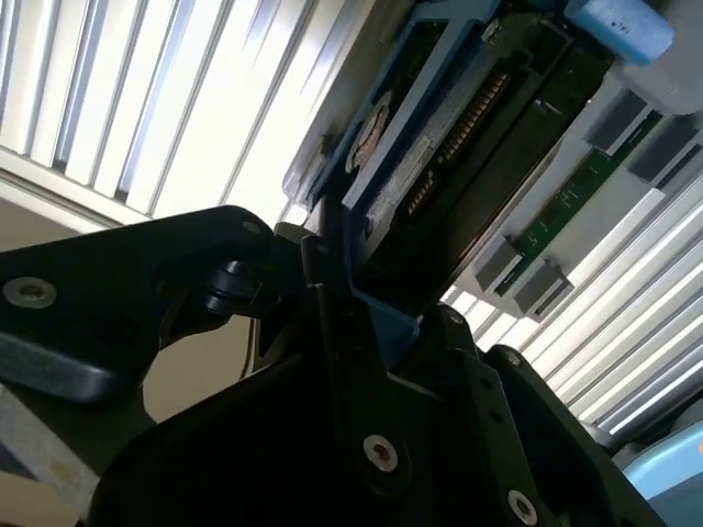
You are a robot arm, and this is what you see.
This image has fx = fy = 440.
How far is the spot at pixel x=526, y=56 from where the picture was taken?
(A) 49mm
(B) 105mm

B

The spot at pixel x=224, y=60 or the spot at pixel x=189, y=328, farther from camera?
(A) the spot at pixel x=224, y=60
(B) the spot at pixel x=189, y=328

A

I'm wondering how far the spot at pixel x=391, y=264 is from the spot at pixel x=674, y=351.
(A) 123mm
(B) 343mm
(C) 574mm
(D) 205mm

B

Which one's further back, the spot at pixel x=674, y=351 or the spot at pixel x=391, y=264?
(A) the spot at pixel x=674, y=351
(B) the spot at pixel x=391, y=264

A

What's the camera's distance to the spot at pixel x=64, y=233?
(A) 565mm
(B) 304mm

B

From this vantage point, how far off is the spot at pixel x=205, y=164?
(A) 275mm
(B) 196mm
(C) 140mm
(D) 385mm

A

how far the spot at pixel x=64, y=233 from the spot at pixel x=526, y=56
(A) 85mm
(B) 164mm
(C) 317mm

C

